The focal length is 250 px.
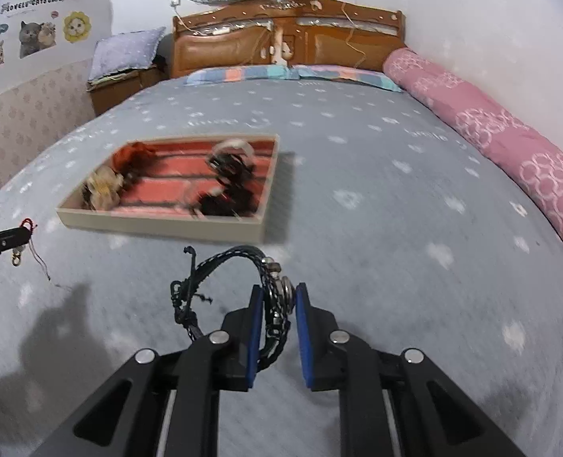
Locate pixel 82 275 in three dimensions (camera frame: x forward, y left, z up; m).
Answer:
(0.218, 0.236, -0.056)

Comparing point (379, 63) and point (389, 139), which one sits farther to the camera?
point (379, 63)

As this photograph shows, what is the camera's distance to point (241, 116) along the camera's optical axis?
62.5 centimetres

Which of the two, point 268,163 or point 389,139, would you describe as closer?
point 268,163

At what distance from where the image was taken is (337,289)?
21.8cm

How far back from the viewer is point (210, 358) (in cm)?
6.5

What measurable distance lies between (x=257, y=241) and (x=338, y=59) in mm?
1678

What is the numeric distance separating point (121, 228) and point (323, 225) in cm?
25.2

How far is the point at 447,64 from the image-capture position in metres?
0.870

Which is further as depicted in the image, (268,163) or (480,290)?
(268,163)

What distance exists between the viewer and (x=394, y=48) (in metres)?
1.262

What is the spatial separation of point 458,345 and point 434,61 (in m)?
1.572

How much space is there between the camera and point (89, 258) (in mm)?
237

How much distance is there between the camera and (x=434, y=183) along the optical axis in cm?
36.1

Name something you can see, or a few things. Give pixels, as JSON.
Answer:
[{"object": "black braided bracelet", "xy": [233, 258]}]

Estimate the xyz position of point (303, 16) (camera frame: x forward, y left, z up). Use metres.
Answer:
(1.298, -0.165, 1.553)

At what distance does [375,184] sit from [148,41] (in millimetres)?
1998

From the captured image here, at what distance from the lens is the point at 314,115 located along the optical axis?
2.105 ft
